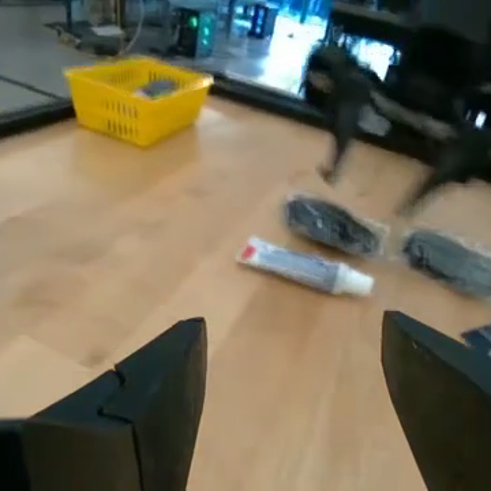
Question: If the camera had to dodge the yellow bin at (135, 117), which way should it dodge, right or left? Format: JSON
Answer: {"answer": "right"}

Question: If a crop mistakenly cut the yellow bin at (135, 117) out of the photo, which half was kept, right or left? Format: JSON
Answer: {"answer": "right"}

